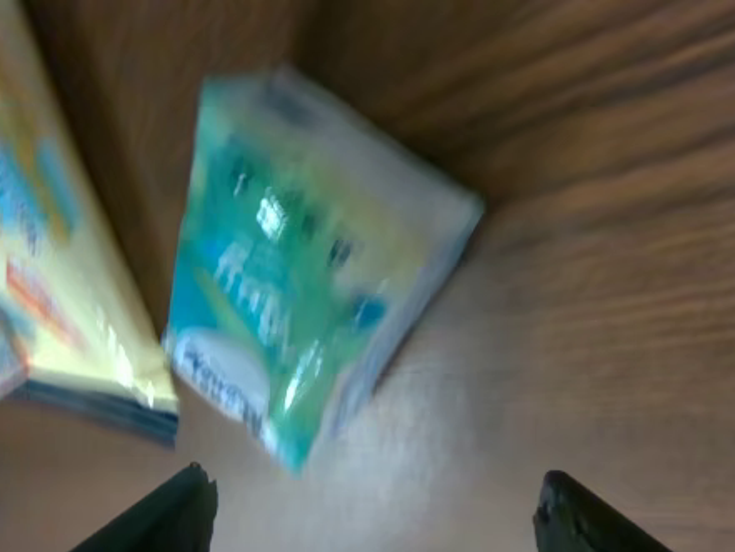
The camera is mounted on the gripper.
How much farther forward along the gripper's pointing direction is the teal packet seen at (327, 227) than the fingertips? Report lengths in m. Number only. 0.015
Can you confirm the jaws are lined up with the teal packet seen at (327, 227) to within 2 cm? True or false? False
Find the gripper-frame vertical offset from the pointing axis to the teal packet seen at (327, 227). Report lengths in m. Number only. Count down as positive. -0.044
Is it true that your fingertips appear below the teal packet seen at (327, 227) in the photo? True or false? True
